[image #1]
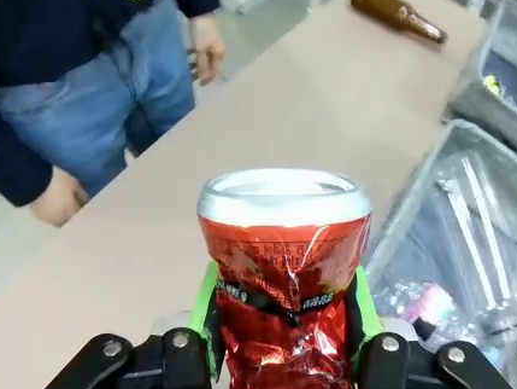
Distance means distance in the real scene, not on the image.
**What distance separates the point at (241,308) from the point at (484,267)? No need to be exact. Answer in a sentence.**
It's about 50 centimeters.

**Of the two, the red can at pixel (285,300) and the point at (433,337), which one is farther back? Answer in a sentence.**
The point at (433,337) is further away.

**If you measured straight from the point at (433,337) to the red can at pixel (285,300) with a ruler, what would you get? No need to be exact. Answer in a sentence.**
My estimate is 42 centimeters.

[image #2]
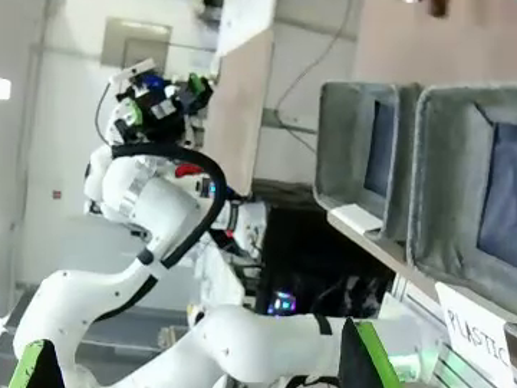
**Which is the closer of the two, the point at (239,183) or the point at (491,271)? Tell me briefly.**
The point at (491,271), it seems.

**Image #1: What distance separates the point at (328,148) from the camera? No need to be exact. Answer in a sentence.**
It's 61 centimeters away.

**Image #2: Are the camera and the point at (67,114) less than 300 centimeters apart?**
Nope

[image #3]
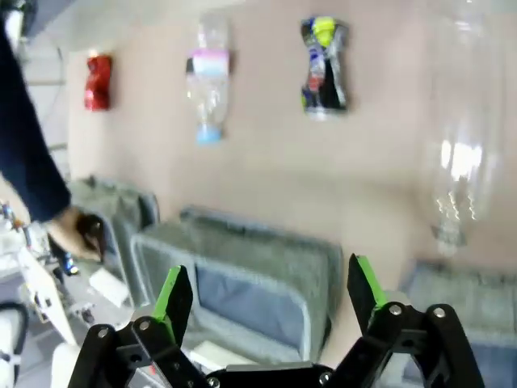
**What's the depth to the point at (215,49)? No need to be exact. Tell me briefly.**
Looks like 34 centimeters.

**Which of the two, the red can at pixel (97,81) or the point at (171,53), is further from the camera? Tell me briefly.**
Farther: the red can at pixel (97,81)

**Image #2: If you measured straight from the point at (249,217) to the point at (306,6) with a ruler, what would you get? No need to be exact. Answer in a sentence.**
It comes to 93 centimeters.

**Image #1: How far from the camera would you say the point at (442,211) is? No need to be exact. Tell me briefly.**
Somewhere near 55 centimeters.

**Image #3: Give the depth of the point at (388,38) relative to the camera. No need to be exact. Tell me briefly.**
Close to 24 centimeters.

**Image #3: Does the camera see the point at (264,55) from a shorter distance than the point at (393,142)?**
Nope

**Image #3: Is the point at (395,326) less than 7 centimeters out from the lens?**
Nope

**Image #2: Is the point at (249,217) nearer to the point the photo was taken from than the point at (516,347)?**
Nope

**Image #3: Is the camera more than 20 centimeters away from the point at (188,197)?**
Yep

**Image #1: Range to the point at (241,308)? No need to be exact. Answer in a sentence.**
It's about 12 centimeters away.

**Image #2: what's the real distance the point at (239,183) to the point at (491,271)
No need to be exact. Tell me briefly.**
approx 153 centimeters

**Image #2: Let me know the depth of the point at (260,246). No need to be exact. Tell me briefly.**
Depth: 210 centimeters.

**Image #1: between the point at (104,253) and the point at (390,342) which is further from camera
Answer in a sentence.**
I'd go with the point at (104,253).

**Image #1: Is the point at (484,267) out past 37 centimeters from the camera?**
Yep

